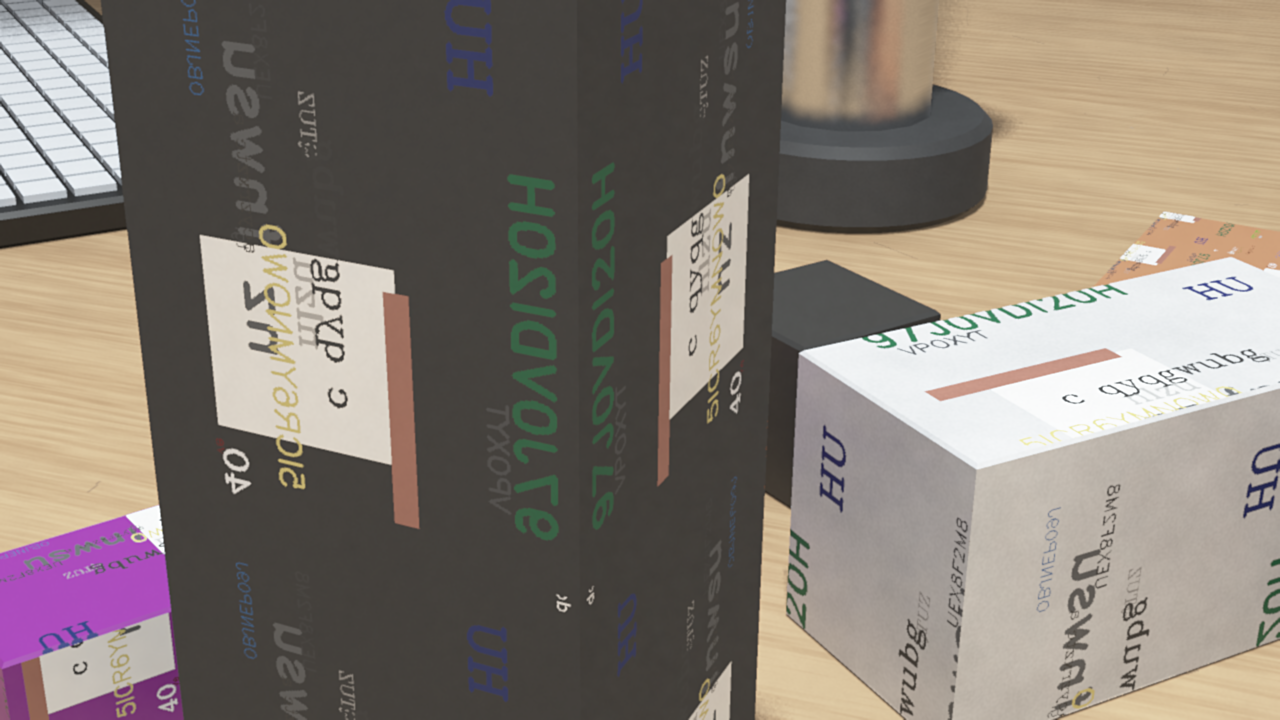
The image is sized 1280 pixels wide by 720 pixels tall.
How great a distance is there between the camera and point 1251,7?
3.493 feet

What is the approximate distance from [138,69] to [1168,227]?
1.617 feet

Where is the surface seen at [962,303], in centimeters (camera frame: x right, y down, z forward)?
(11.4, -2.0, 62.3)

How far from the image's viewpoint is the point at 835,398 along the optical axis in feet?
1.30

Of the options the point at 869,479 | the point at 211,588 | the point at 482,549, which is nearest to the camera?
the point at 482,549

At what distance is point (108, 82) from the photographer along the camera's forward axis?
0.82 m

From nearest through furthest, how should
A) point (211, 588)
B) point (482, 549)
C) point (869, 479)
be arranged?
point (482, 549)
point (211, 588)
point (869, 479)

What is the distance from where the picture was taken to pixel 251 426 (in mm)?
257

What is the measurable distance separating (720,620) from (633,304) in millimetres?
81

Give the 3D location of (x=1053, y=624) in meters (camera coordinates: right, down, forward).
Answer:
(0.090, 0.058, 0.382)

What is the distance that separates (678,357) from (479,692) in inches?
2.26

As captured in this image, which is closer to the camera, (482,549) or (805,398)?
(482,549)

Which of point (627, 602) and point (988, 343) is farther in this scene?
point (988, 343)

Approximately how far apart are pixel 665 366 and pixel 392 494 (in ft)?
0.14

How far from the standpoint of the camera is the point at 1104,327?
41.9cm

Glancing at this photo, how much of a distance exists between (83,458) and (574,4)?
1.122 ft

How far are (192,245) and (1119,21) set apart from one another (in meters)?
0.87

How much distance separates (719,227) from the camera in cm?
26.8

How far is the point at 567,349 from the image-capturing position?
0.751 feet

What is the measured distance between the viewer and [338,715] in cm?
27.2

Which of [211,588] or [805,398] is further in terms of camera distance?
[805,398]

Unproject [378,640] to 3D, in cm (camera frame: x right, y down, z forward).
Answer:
(-3.9, 4.2, 26.3)

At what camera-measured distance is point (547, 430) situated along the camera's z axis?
0.771 ft
